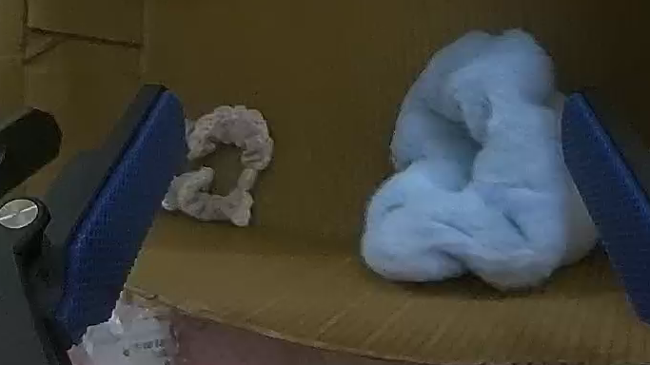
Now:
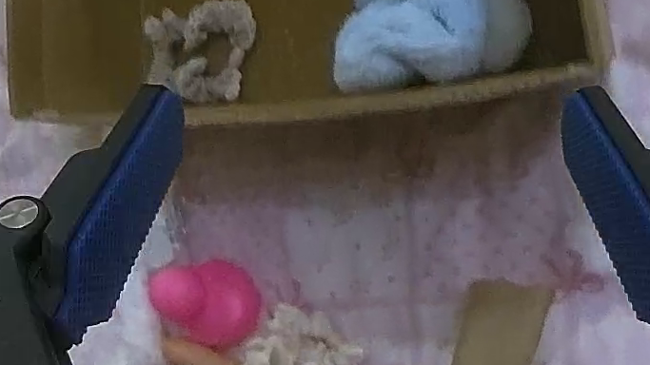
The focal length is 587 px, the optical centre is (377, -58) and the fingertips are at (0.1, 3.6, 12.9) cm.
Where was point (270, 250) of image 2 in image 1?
out of view
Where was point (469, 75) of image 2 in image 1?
[537, 286]
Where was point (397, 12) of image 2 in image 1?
[460, 204]
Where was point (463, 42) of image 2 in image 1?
[541, 256]
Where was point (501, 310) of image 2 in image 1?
out of view
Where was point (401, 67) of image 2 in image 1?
[455, 266]
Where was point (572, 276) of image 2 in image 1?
out of view
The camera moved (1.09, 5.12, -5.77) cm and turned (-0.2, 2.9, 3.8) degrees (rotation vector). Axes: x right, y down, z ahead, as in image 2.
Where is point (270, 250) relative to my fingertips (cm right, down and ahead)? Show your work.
Same point in image 1: out of view, so can't triangulate
Depth: about 25.3 cm
Right of the camera: about -5.1 cm
Down from the camera: about 14.9 cm
Offset = (right, down, depth) - fingertips = (-5.1, 14.9, 25.3) - (0.1, 3.6, 12.9) = (-5.2, 11.3, 12.4) cm
Between the fingers? no
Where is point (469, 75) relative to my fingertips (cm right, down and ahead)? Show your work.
Same point in image 1: (537, 286)
Lens distortion: too large to triangulate
Depth: about 21.4 cm
Right of the camera: about 3.5 cm
Down from the camera: about 5.0 cm
Offset = (right, down, depth) - fingertips = (3.5, 5.0, 21.4) - (0.1, 3.6, 12.9) = (3.4, 1.4, 8.5) cm
Between the fingers? no
